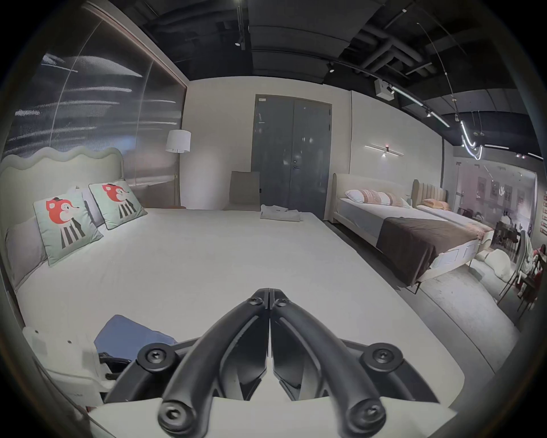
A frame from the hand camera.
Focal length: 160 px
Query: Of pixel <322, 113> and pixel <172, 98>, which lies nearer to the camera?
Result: pixel <172, 98>
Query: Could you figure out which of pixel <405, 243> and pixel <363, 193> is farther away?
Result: pixel <363, 193>
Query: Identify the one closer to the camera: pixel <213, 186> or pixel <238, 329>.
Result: pixel <238, 329>
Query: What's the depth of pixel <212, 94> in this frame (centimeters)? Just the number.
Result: 229
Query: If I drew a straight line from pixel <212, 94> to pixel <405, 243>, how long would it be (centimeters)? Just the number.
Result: 366
